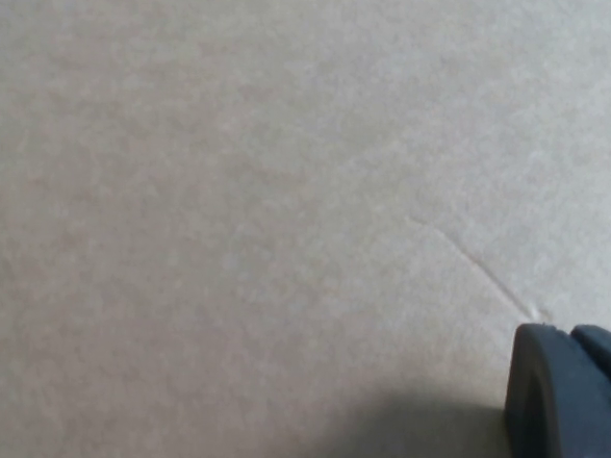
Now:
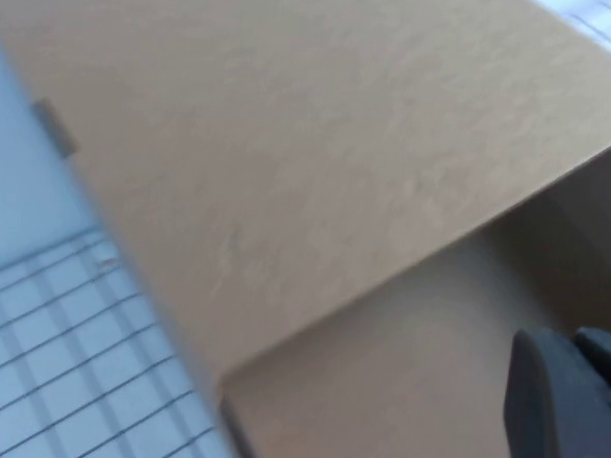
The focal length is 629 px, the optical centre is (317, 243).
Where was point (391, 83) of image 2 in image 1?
[592, 148]
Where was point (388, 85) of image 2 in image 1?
[587, 153]
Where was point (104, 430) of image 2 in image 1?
out of view
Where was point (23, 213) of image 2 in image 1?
out of view
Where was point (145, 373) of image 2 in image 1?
out of view
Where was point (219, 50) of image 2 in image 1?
[187, 27]
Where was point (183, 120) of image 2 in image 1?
[117, 235]
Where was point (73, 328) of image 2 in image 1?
out of view
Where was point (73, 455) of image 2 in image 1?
out of view
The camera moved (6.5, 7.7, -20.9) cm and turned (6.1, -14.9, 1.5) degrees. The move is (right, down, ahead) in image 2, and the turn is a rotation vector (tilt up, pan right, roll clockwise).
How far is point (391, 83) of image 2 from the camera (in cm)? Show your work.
Match in image 1: (592, 148)
Lens distortion: small
With the camera's turn undone = (592, 148) rotated by (-6.1, 14.9, -1.5) degrees = (810, 195)
Disparity in x = 810 - 391 = 419 px
Pixels from centre = 810 - 317 = 493 px
Depth = (focal length * move right - pixels from centre * move ahead) / disparity = (629 * 6.5 - 493 * (-20.9)) / 419 = (4088.5 - (-10303.7)) / 419 = 14392.2 / 419 = 34.3 cm
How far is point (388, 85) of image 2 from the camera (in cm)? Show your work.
Match in image 1: (587, 153)
Lens distortion: small
With the camera's turn undone = (587, 153) rotated by (-6.1, 14.9, -1.5) degrees = (804, 201)
Disparity in x = 804 - 388 = 416 px
Pixels from centre = 804 - 317 = 487 px
Depth = (focal length * move right - pixels from centre * move ahead) / disparity = (629 * 6.5 - 487 * (-20.9)) / 416 = (4088.5 - (-10178.3)) / 416 = 14266.8 / 416 = 34.3 cm
